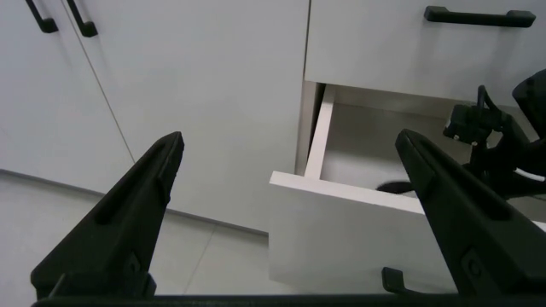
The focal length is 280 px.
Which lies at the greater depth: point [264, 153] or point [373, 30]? point [264, 153]
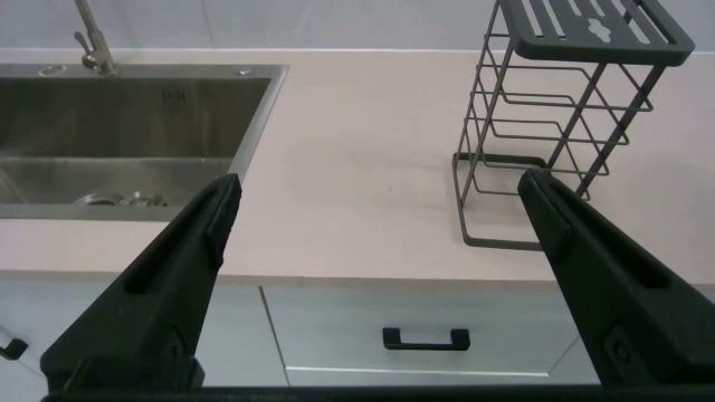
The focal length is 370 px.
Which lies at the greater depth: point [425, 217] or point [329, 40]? point [329, 40]
